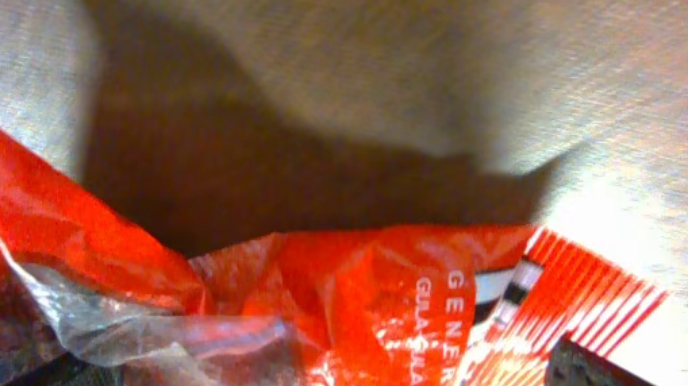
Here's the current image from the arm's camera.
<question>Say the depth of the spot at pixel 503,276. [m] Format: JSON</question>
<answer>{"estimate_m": 0.095}</answer>
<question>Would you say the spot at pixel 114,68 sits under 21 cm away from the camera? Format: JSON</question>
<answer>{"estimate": true}</answer>
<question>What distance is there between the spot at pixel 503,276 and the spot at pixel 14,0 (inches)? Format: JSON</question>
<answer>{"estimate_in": 4.4}</answer>
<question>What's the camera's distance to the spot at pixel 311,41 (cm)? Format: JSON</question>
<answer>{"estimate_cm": 8.5}</answer>
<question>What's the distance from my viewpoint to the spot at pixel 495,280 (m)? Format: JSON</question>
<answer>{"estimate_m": 0.094}</answer>
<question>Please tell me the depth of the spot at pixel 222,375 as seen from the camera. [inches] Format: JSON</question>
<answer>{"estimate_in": 3.5}</answer>
